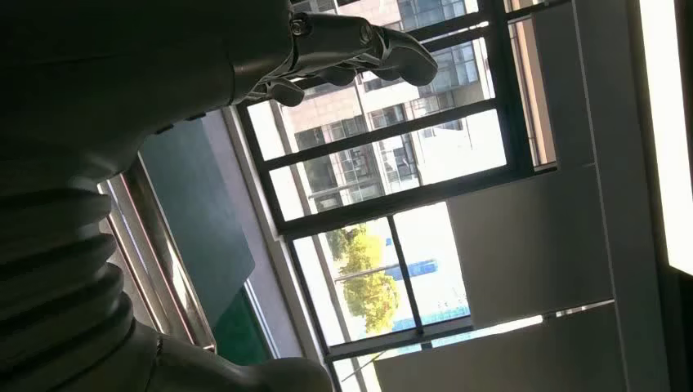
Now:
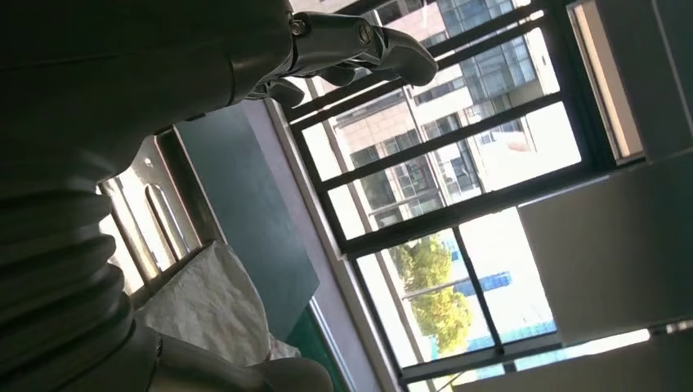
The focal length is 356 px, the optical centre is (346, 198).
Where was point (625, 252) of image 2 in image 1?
[533, 248]
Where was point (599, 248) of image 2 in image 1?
[513, 243]
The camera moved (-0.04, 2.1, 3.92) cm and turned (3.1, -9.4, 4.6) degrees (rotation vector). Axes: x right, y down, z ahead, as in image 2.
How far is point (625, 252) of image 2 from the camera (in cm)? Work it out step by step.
Match in image 1: (533, 248)
Lens distortion: small
Without the rotation = (533, 248) rotated by (-3.1, 9.4, -4.6) degrees = (622, 255)
Shift in x = 622 - 625 = -3 px, too small to triangulate
Depth ≈ 241.5 cm
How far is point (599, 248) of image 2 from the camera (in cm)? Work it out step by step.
Match in image 1: (513, 243)
Lens distortion: small
Without the rotation = (513, 243) rotated by (-3.1, 9.4, -4.6) degrees = (597, 251)
Shift in y = 251 - 248 = 3 px, too small to triangulate
Depth ≈ 245.1 cm
